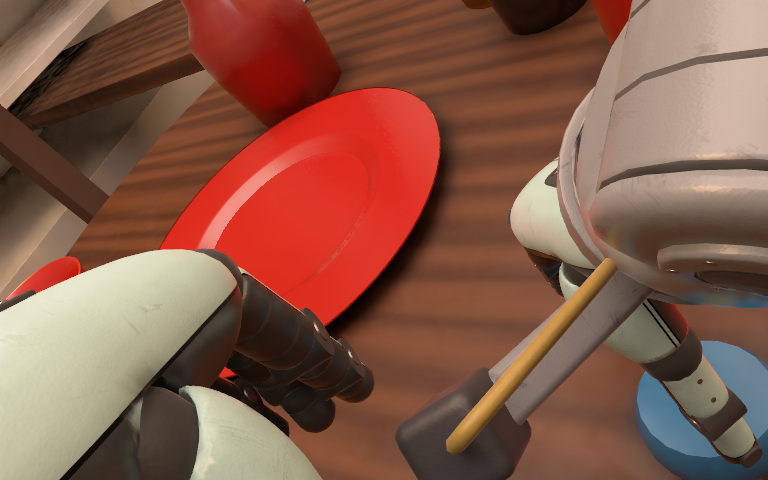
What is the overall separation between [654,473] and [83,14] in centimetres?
183.8

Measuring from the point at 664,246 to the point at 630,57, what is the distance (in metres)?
0.03

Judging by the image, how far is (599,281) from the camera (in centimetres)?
12.6

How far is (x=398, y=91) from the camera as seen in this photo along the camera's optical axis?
65.9 cm

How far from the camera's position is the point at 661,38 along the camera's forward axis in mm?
90

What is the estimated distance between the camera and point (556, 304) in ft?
1.34

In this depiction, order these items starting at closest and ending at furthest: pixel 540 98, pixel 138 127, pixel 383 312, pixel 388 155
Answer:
pixel 383 312, pixel 540 98, pixel 388 155, pixel 138 127

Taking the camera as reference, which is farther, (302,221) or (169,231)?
(169,231)

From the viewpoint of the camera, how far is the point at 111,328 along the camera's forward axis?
87mm

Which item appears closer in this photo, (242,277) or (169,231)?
(242,277)

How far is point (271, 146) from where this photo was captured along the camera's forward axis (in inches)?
29.26

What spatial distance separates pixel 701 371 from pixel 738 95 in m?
0.18

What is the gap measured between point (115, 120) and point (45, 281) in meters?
1.27

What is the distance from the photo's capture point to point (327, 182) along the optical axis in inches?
25.45

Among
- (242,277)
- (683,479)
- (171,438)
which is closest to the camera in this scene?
(171,438)

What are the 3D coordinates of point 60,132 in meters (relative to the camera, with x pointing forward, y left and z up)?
(2.202, 1.107, 0.368)

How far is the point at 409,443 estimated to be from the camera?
0.12 meters

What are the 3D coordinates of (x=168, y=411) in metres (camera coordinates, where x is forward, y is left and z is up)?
(0.085, 0.029, -0.023)

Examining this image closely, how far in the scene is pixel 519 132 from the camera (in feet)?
1.77

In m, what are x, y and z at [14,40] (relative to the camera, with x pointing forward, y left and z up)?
(2.152, 1.236, 0.667)

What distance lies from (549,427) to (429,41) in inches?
19.75

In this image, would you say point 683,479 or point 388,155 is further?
point 388,155

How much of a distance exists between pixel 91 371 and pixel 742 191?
0.08 meters
